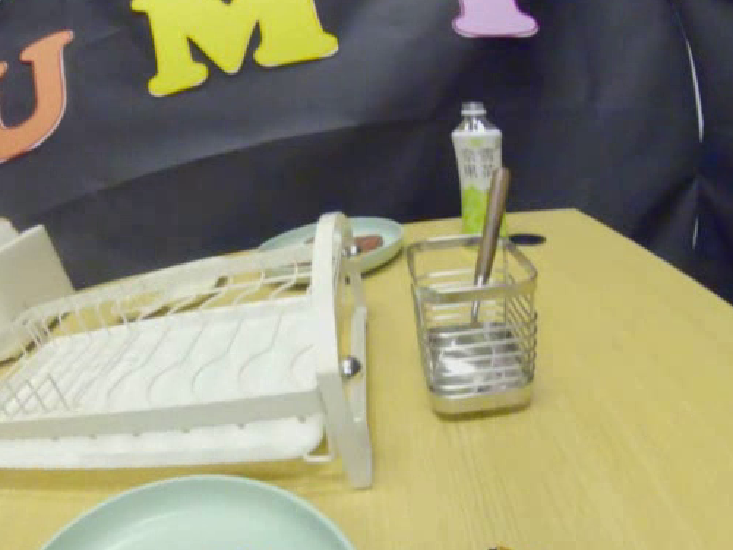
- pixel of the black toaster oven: Black toaster oven not visible.
